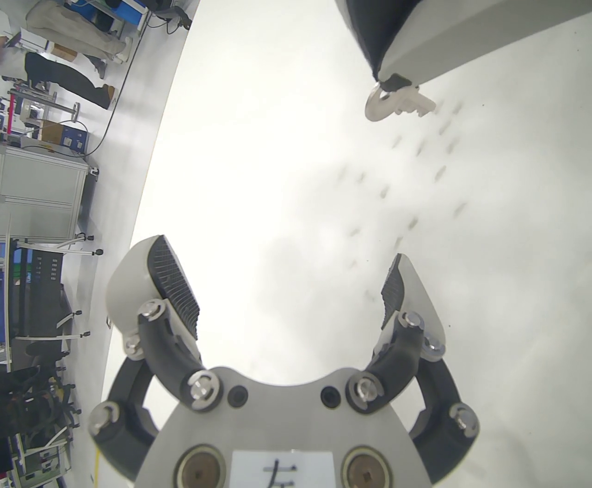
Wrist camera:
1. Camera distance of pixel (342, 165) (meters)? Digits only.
0.149
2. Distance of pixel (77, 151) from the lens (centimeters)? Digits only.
282.3
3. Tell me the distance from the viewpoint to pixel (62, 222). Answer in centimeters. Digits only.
240.7
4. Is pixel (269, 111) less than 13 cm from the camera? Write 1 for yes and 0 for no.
0
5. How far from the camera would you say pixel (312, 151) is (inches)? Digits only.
6.4
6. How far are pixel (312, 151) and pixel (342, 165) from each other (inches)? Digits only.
1.0
